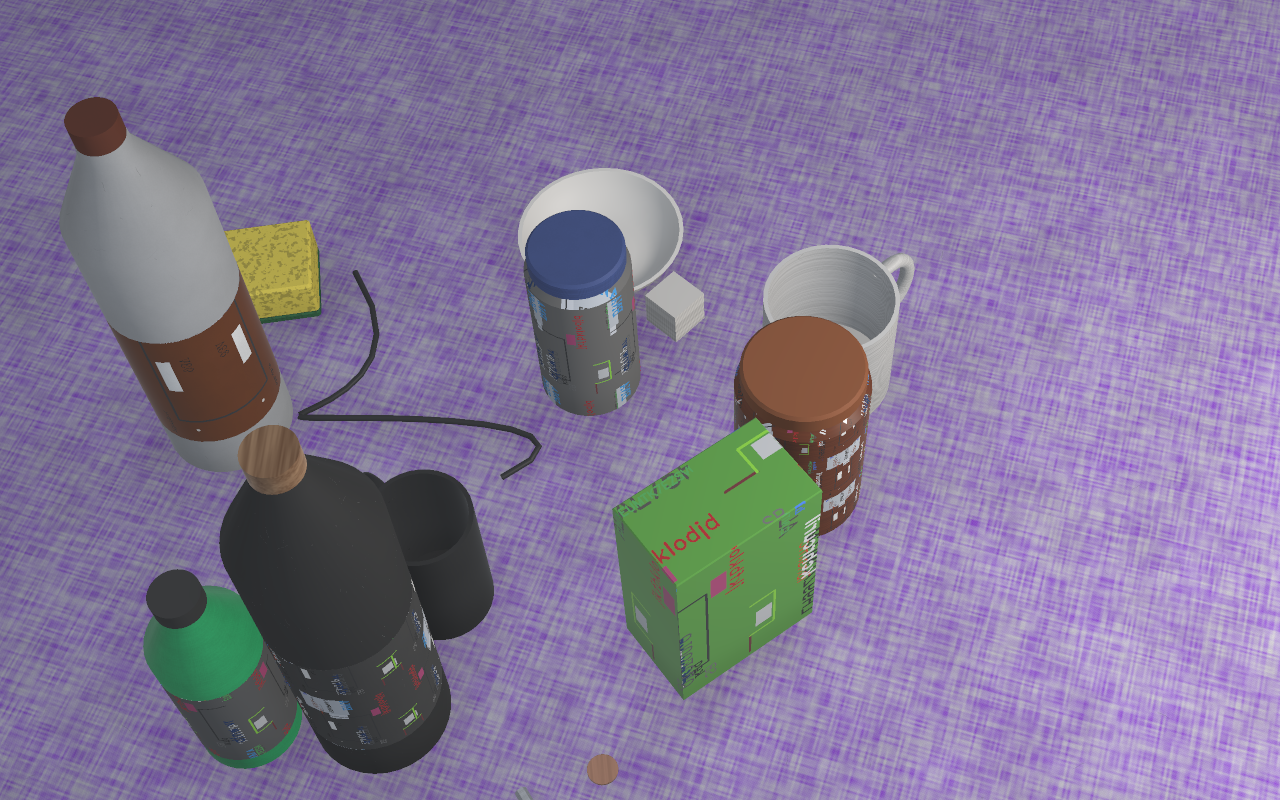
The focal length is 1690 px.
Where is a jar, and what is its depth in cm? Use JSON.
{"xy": [583, 311], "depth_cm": 107.4}
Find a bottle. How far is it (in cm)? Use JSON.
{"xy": [169, 288], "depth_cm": 100.4}
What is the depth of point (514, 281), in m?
1.252
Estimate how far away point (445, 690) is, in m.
1.048
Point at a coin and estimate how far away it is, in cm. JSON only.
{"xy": [602, 769], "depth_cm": 103.9}
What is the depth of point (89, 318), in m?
1.252
